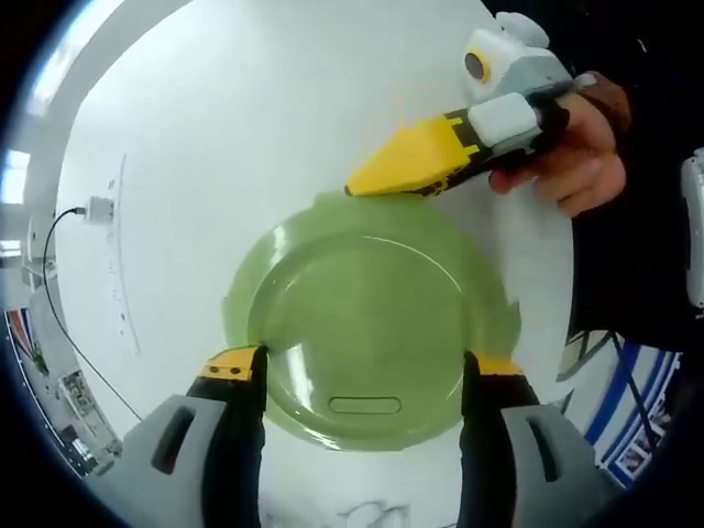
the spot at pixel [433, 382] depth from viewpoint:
11.8 centimeters
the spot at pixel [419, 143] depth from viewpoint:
9.5 centimeters
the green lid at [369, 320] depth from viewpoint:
11.6 centimeters
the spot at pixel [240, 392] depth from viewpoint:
6.8 centimeters
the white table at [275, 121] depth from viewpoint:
18.0 centimeters
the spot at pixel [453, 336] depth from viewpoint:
11.2 centimeters
